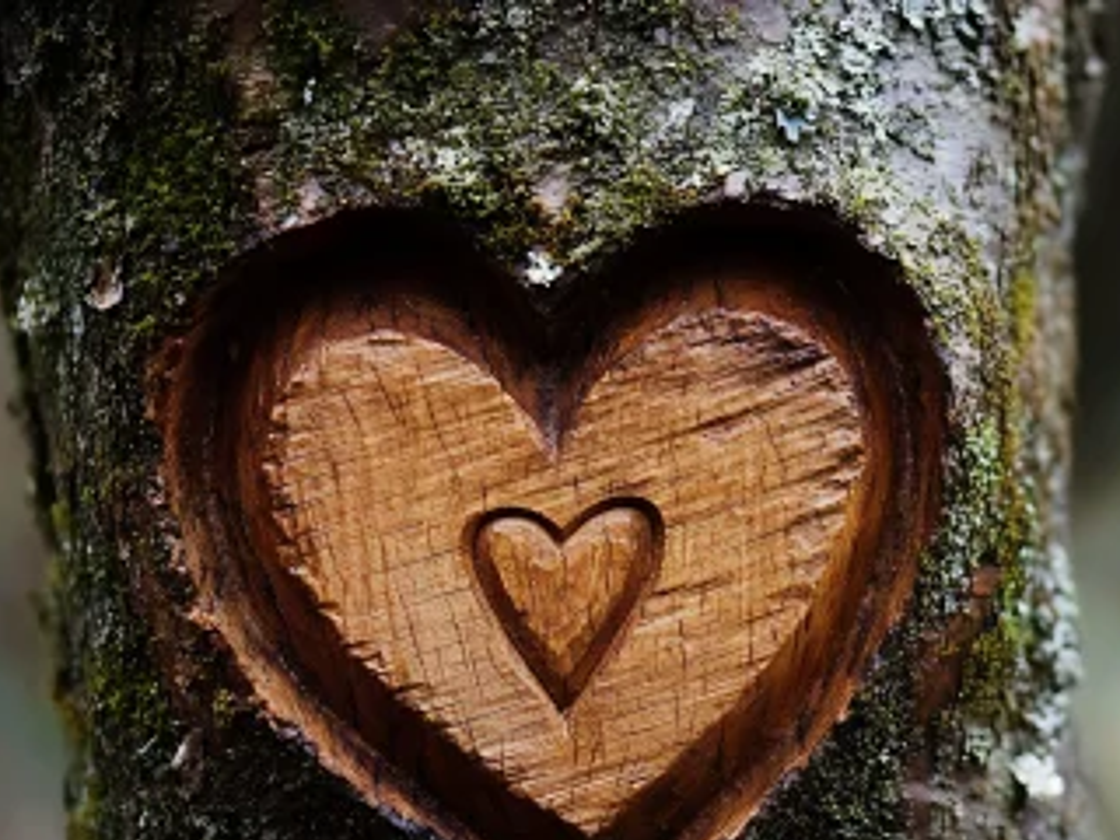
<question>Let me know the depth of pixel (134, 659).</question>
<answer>735 millimeters</answer>
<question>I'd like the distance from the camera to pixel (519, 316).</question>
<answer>717 millimeters</answer>
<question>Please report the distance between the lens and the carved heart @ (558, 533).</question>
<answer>711 millimeters</answer>
